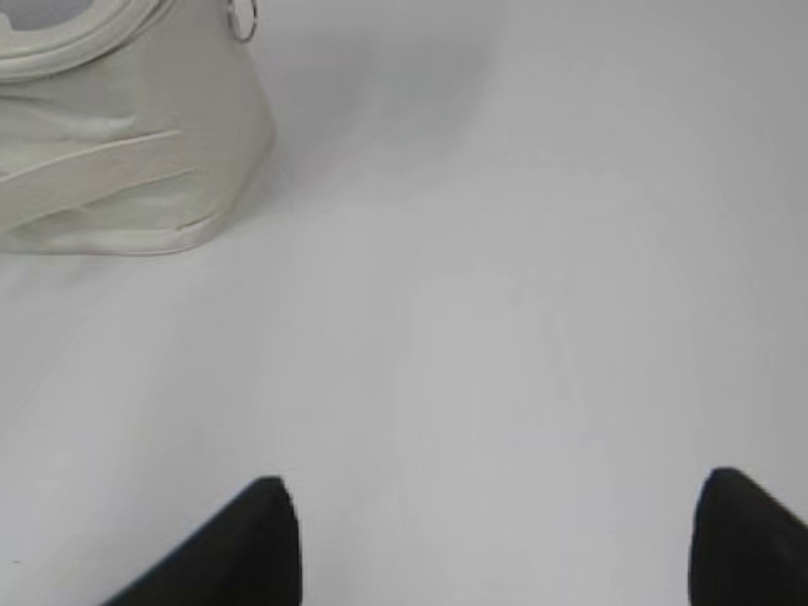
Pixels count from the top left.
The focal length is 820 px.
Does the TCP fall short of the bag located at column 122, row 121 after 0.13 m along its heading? yes
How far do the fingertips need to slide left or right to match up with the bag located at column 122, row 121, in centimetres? left 17
